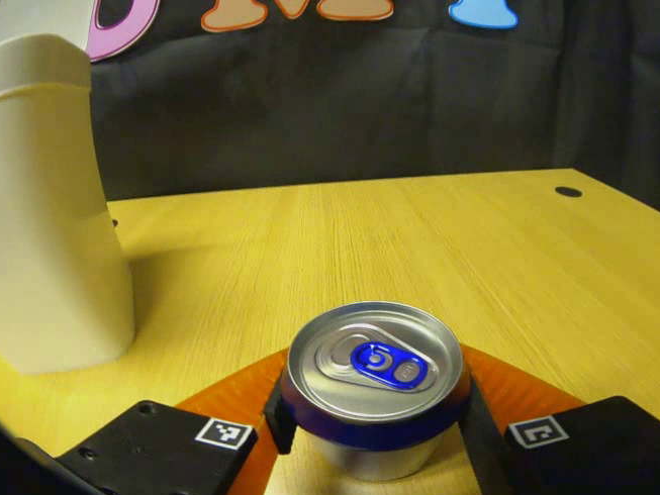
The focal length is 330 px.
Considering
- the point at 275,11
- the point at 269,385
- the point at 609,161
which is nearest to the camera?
the point at 269,385

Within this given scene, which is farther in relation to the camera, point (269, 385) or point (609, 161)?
point (609, 161)

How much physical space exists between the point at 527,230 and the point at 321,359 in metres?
0.376

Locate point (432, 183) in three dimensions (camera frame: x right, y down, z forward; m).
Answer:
(0.186, -0.132, 0.551)

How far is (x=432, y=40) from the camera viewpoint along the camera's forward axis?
425 mm

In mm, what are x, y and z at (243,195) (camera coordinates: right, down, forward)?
(-163, -104, 569)

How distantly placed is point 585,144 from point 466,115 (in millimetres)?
288

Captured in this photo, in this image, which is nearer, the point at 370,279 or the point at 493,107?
the point at 370,279

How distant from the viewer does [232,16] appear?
0.383 meters

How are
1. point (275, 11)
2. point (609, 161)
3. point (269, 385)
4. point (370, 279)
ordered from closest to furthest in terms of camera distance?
point (269, 385) < point (370, 279) < point (275, 11) < point (609, 161)

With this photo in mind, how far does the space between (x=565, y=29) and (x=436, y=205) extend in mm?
516

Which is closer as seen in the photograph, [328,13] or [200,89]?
[328,13]

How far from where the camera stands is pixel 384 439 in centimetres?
9.0

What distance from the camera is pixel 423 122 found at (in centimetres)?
53.1

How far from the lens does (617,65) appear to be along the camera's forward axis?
0.326 meters

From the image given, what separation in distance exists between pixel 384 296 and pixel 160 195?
54.1 centimetres

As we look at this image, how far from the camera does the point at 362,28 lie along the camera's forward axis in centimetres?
41.6

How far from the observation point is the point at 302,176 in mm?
599

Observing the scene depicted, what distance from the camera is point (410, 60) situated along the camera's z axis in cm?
45.4

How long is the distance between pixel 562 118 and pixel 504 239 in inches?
16.40

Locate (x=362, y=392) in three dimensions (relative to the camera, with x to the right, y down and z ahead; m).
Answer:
(0.009, 0.056, 0.098)

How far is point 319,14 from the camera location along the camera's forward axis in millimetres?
395

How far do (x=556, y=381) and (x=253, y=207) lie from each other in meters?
0.490
